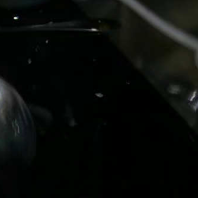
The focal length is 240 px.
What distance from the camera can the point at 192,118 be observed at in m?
0.391

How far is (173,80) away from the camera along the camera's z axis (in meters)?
0.421

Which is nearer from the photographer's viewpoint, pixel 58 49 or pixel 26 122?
pixel 26 122

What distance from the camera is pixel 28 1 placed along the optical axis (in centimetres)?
23.9

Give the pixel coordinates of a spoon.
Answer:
(0, 126)

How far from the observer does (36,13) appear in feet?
0.754

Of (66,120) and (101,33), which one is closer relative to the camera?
(66,120)

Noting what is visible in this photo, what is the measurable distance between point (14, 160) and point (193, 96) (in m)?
0.363

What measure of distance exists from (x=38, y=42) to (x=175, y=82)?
283 millimetres

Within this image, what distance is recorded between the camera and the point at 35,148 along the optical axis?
0.349 ft

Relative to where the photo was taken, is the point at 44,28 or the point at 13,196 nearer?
the point at 13,196

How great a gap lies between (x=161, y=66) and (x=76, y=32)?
25.7cm

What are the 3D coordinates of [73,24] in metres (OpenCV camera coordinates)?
(-0.022, -0.066, 0.215)

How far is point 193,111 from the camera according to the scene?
0.396 meters

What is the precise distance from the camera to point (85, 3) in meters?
0.276

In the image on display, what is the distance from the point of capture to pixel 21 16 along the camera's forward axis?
0.227 m

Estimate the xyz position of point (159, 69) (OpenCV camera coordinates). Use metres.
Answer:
(0.108, -0.053, 0.430)

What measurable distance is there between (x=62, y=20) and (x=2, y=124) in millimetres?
140
